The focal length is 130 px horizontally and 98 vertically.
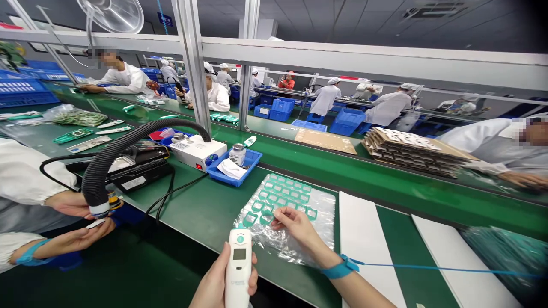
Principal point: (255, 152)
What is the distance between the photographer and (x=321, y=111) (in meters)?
2.953

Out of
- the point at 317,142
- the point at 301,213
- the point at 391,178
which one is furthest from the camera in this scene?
the point at 317,142

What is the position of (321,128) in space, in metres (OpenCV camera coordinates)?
(0.826, -0.395, 1.681)

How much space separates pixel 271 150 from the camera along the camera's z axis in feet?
2.357

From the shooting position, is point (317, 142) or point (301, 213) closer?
point (301, 213)

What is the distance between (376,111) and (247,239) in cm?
376.7

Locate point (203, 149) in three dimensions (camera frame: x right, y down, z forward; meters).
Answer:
(-0.190, -0.013, 0.482)

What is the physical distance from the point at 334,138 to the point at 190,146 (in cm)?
92.0

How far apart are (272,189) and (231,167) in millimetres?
186

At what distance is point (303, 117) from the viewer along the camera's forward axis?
4.203m

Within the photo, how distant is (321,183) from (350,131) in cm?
286.6

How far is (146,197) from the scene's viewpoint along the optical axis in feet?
1.352

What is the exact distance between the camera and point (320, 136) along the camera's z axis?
0.935 meters

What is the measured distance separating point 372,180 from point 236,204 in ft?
1.867

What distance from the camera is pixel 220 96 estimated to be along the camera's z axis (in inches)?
49.57

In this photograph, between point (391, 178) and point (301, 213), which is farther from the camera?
point (391, 178)

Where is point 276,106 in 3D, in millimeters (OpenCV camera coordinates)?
(472, -1384, 3053)

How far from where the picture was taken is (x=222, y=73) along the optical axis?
3.276 meters

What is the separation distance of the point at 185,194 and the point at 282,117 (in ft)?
10.393

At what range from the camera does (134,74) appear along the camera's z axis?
4.821 ft

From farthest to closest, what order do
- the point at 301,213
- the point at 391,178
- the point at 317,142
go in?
the point at 317,142 > the point at 391,178 > the point at 301,213

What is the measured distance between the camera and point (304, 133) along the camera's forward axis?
3.155 ft
